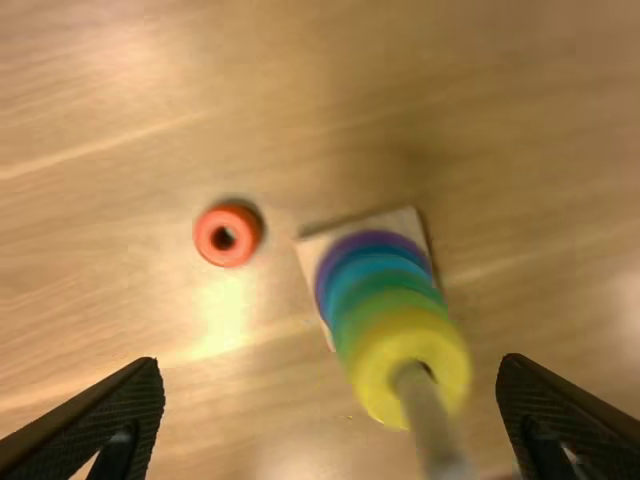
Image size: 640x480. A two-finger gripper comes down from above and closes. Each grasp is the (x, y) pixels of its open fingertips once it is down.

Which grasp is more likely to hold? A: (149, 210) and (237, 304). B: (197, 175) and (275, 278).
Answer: B

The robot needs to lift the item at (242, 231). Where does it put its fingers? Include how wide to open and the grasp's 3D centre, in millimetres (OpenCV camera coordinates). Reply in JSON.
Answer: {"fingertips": [[195, 200], [263, 265]], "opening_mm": 64, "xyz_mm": [-64, -3, 271]}

